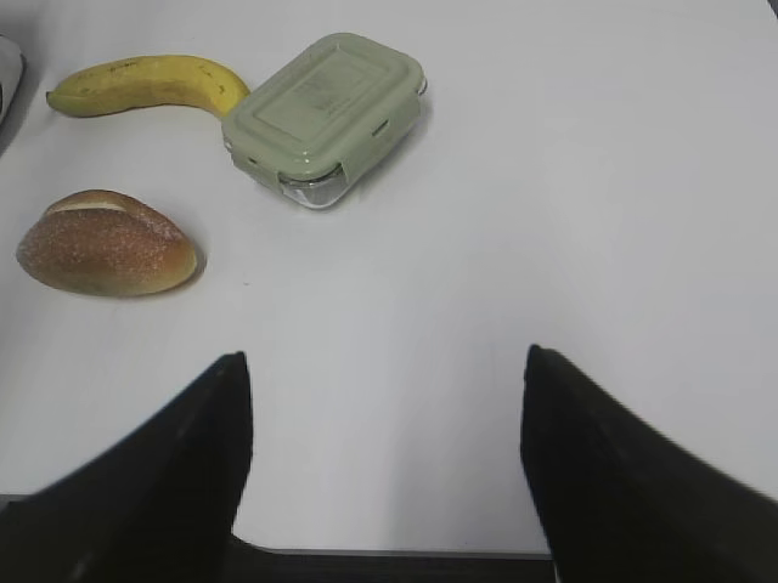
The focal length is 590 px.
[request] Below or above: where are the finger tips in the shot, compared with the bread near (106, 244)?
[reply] below
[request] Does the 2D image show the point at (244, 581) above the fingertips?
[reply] no
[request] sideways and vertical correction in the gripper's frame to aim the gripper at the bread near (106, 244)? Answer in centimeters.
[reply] left: 16.6 centimeters, down: 6.5 centimeters
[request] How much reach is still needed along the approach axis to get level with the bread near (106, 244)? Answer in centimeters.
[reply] 24.5 centimeters
